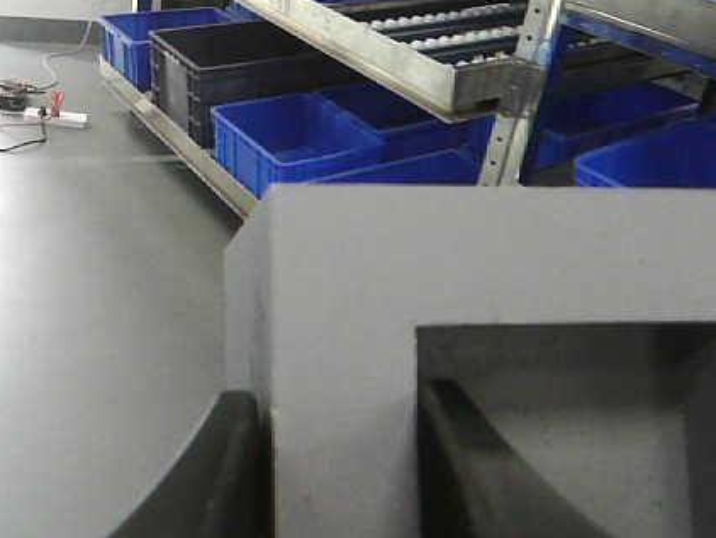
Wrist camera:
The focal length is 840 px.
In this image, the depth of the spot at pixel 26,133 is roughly 279 cm.
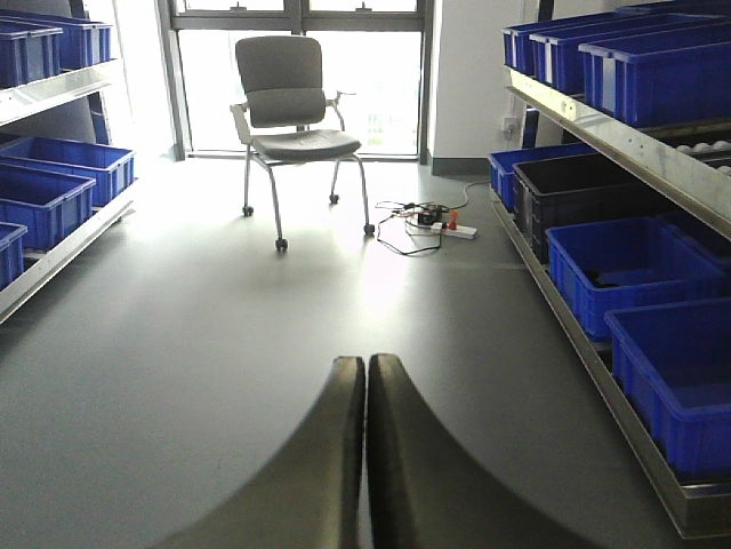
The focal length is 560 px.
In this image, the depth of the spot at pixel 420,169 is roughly 365 cm.
